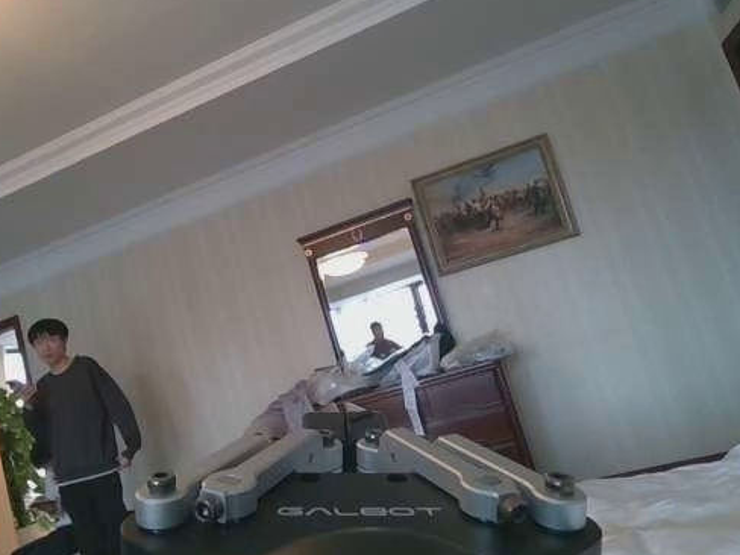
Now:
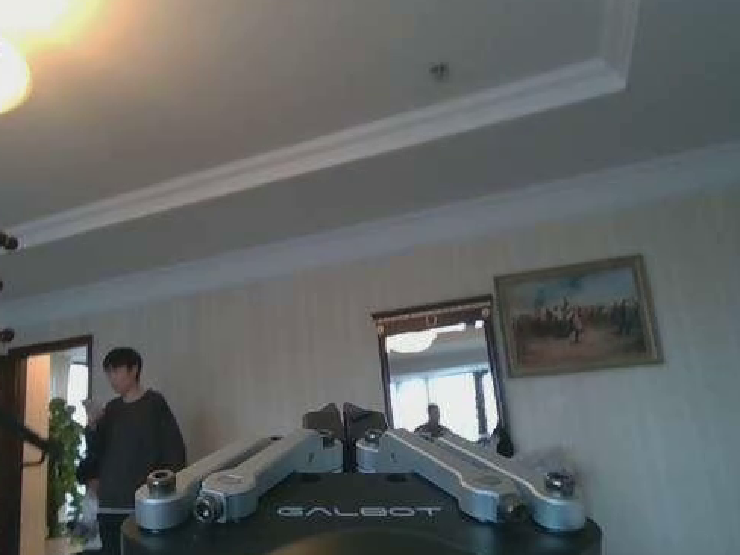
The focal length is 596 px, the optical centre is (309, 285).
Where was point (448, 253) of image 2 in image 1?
[362, 166]
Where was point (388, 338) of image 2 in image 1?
[319, 262]
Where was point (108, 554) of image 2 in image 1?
[80, 527]
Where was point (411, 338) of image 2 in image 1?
[343, 260]
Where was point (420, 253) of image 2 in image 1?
[336, 170]
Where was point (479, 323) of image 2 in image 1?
[404, 230]
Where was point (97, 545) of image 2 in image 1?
[67, 520]
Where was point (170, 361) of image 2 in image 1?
[105, 326]
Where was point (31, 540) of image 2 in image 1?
out of view
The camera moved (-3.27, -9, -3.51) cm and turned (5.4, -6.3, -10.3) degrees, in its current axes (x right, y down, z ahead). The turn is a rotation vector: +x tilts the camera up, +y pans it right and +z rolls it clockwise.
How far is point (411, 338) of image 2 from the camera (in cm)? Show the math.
Match in image 1: (343, 260)
Lens distortion: small
Without the rotation = (343, 260) rotated by (-5.4, 6.3, 10.3) degrees = (408, 329)
Parallax in y = 329 - 338 = -9 px, too small to triangulate
Estimated depth ≈ 368.2 cm
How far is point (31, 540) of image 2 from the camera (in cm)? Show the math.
Match in image 1: out of view, so can't triangulate
Estimated depth ≈ 496.7 cm
